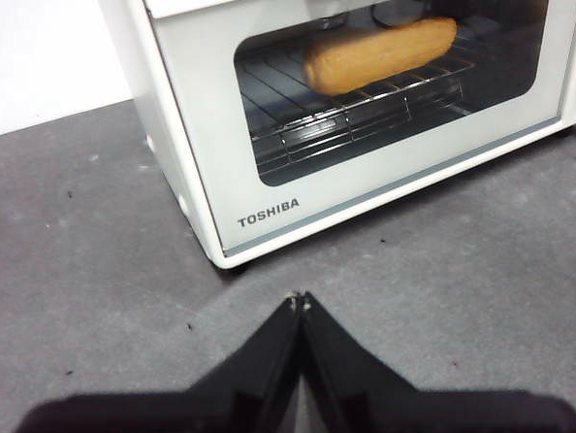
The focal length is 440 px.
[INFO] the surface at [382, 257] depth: 30.3 cm
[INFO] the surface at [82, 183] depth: 47.6 cm
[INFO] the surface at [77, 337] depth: 28.9 cm
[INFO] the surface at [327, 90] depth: 25.9 cm
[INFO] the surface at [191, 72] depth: 21.3 cm
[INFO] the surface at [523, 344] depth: 23.0 cm
